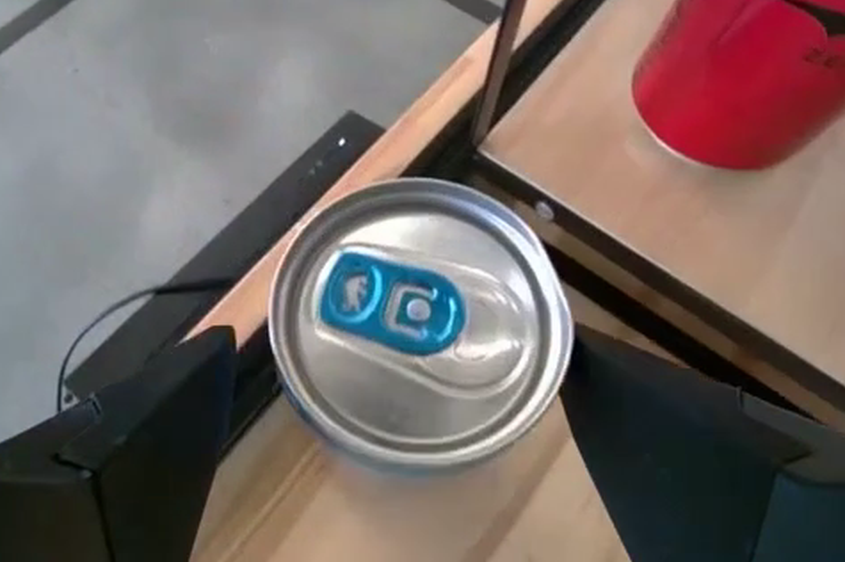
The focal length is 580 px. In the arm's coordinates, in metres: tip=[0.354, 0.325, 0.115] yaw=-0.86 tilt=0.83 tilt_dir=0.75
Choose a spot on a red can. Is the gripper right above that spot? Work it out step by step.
Red can: at (783, 36)
Spot straight below the gripper: (400, 352)
Gap right in the picture ≈ 0.113 m
Gap up in the picture ≈ 0.096 m
Picture right, in the arm's axes = (cos(yaw), sin(yaw)) = (cos(-0.86), sin(-0.86)) = (0.652, -0.758)
Picture up, in the arm's axes = (-sin(yaw), cos(yaw)) = (0.758, 0.652)
Move = gap right · picture right + gap up · picture up = 0.113 · (0.652, -0.758) + 0.096 · (0.758, 0.652) = (0.146, -0.023) m
Target = tip + move = (0.354, 0.325) + (0.146, -0.023) = (0.500, 0.302) m
Distance to move = √(0.146² + (-0.023)²) = 0.148 m
Lined up (within 0.02 m)? 0.148 ≥ 0.02, so no
